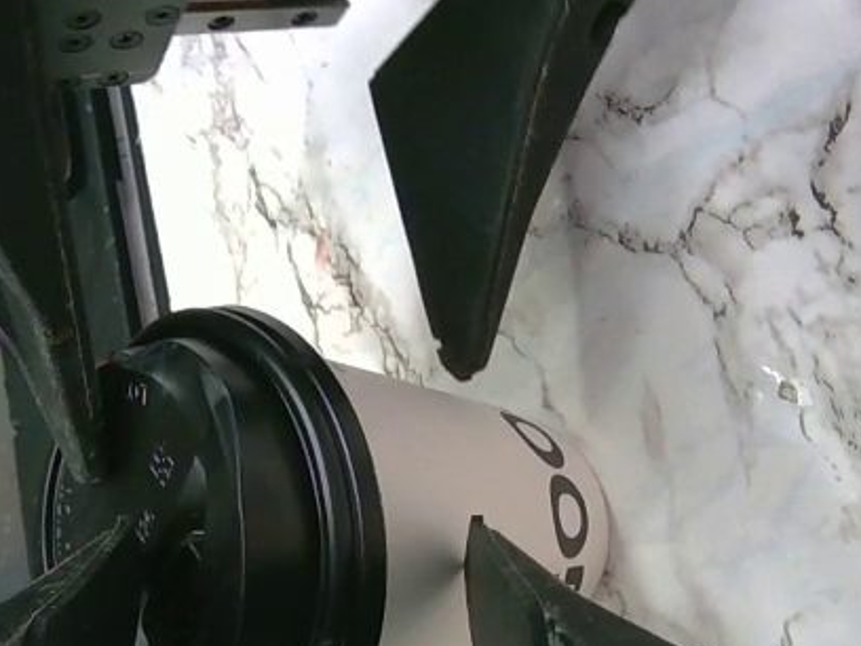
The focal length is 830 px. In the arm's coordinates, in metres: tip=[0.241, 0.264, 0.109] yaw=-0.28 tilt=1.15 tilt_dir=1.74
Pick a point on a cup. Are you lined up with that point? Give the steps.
Cup: pixel (304, 598)
Going straight down, the gripper lands at: (303, 553)
Error right in the picture: about 0.016 m
Error up in the picture: about -0.006 m
Picture right, in the arm's axes = (cos(yaw), sin(yaw)) = (cos(-0.28), sin(-0.28)) = (0.961, -0.276)
Picture up, in the arm's axes = (-sin(yaw), cos(yaw)) = (0.276, 0.961)
Move = error right * picture right + error up * picture up = 0.016 * (0.961, -0.276) + (-0.006) * (0.276, 0.961) = (0.014, -0.010) m
Goal = tip + move = (0.241, 0.264) + (0.014, -0.010) = (0.255, 0.254) m
Length of the move = sqrt(0.014^2 + (-0.010)^2) = 0.017 m
Lined up (within 0.02 m)? 0.017 < 0.02, so yes
